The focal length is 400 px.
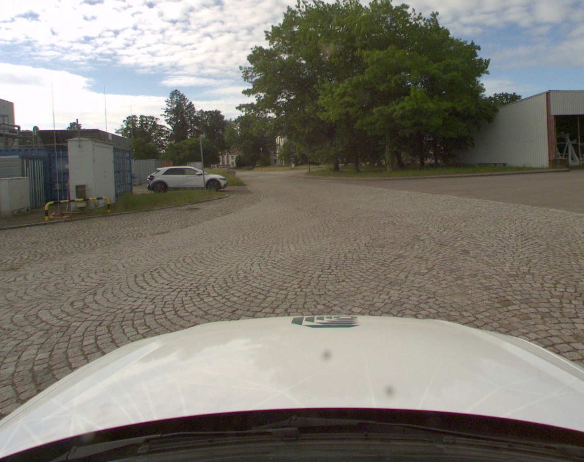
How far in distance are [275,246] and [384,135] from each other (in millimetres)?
28787

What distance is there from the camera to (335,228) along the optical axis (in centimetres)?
880

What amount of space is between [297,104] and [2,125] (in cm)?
2317

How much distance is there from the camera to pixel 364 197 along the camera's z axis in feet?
52.0

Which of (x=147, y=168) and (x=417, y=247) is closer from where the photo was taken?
(x=417, y=247)

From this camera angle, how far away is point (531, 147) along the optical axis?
2915 centimetres

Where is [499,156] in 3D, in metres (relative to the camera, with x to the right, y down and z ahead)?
(17.87, -6.22, 32.78)

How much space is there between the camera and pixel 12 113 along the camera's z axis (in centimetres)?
2298

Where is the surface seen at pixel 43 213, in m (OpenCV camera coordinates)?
(-8.84, -0.68, 15.22)

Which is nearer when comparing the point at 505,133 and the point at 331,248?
the point at 331,248

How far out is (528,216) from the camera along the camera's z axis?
886 cm

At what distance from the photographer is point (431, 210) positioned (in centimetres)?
1069

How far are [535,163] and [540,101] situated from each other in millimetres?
4660

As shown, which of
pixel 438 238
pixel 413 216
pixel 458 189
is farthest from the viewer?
pixel 458 189

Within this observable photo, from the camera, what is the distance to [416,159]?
143 feet

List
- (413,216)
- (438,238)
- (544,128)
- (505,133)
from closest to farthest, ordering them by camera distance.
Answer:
1. (438,238)
2. (413,216)
3. (544,128)
4. (505,133)

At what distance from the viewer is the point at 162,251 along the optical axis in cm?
770

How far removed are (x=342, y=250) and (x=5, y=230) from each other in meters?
11.0

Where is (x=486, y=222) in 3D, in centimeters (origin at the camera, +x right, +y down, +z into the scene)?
(417, -18, 842)

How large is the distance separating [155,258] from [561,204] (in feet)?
33.2

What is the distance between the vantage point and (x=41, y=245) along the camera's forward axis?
33.4 feet

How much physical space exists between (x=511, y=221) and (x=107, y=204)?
12960 millimetres

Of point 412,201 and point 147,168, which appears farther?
point 147,168
